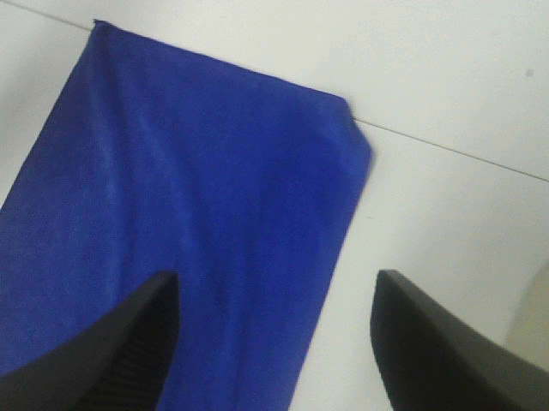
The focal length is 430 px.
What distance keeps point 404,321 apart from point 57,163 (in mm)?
416

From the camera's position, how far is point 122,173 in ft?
1.37

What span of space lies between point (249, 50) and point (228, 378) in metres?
0.31

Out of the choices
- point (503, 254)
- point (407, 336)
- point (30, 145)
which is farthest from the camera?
point (30, 145)

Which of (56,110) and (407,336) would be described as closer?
(407,336)

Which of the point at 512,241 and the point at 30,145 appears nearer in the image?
the point at 512,241

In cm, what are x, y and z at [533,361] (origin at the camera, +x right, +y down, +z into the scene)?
(21.3, 14.1, 35.6)

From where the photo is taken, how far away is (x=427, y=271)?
0.38 m

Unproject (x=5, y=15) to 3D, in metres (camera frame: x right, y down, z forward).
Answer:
(-0.293, -0.191, 0.470)

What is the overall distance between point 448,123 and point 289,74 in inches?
6.14

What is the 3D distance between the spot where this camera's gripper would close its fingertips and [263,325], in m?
0.27

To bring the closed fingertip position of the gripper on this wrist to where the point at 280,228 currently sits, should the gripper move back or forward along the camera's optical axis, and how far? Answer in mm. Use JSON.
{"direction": "forward", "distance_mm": 273}

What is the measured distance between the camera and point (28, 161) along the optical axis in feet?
1.42

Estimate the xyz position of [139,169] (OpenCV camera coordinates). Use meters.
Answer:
(-0.132, -0.020, 0.418)

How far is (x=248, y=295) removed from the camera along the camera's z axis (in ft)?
1.25

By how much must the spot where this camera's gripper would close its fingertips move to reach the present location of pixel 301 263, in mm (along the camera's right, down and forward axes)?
(24, 34, 265)

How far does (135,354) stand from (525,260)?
37.4 centimetres

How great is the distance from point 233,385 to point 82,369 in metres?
0.33

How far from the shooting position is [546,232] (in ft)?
1.22

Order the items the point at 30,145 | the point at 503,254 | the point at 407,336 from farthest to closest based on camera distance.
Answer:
the point at 30,145 > the point at 503,254 > the point at 407,336

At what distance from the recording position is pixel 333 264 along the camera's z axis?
384mm

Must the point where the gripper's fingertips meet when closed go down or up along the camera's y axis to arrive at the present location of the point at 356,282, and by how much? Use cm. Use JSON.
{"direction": "down", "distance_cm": 5.1}

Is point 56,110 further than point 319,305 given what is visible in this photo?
Yes

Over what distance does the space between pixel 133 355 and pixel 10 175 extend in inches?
16.63

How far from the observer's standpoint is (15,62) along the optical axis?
0.46m

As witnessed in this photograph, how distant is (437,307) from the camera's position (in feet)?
0.32

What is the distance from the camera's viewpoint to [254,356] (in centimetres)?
37.3
